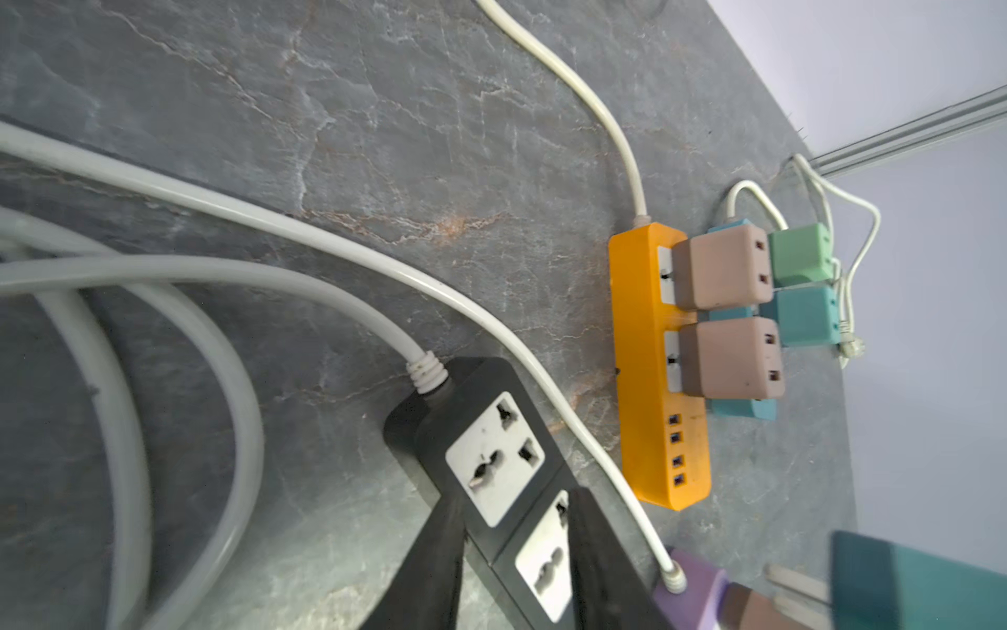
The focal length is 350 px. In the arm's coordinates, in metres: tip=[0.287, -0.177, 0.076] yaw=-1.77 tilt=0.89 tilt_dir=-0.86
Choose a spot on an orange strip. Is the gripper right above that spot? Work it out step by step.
Orange strip: at (653, 382)
Going straight down, the gripper lands at: (424, 475)
Offset right in the image: about 0.133 m
Offset up in the image: about 0.032 m
Image right, in the arm's axes = (cos(yaw), sin(yaw)) = (cos(-1.77), sin(-1.77)) = (-0.198, -0.980)
Image up, in the arm's axes = (-sin(yaw), cos(yaw)) = (0.980, -0.198)
Move = offset right * image right + offset up * image up = 0.133 * (-0.198, -0.980) + 0.032 * (0.980, -0.198) = (0.005, -0.137) m
Target = tip + move = (0.287, -0.177) + (0.005, -0.137) = (0.292, -0.314) m
Distance to move = sqrt(0.005^2 + (-0.137)^2) = 0.137 m
Lined up (within 0.02 m)? 0.137 >= 0.02, so no
